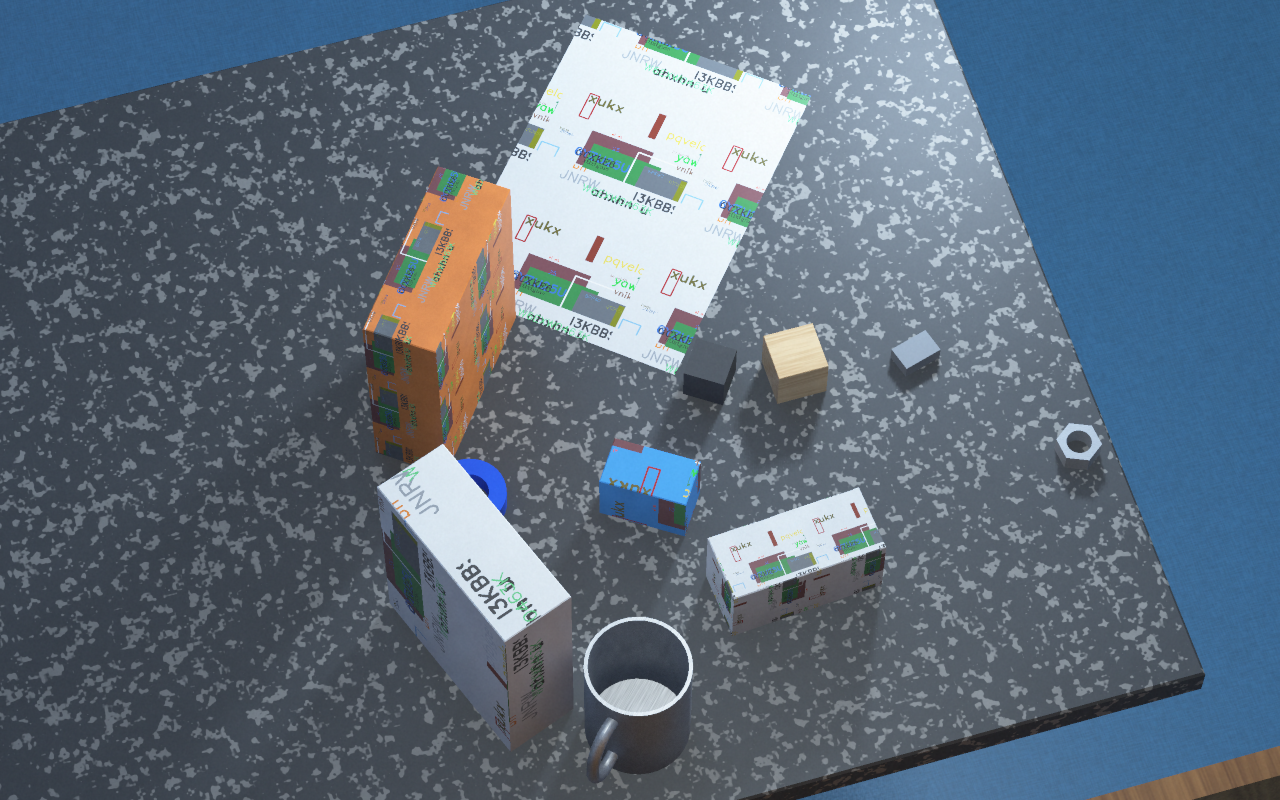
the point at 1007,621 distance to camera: 323cm
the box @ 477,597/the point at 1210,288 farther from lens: the point at 1210,288
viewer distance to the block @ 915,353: 334cm
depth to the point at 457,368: 321cm
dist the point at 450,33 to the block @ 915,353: 51cm
